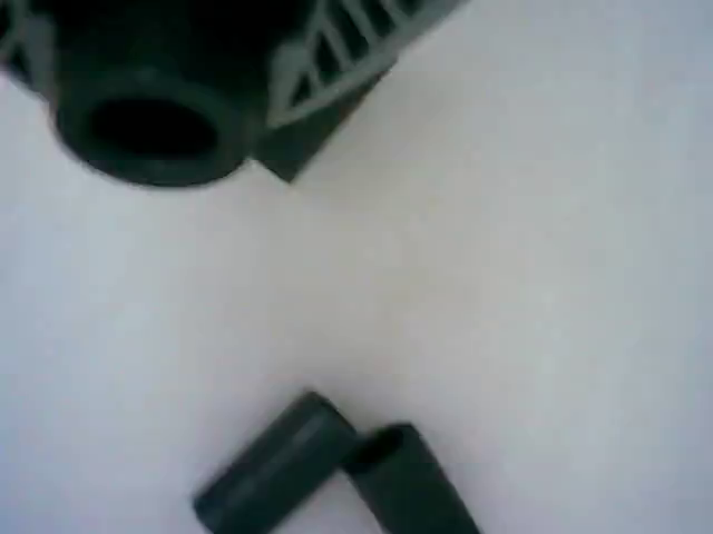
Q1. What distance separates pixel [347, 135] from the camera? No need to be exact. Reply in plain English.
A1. The depth of pixel [347, 135] is 23 centimetres.

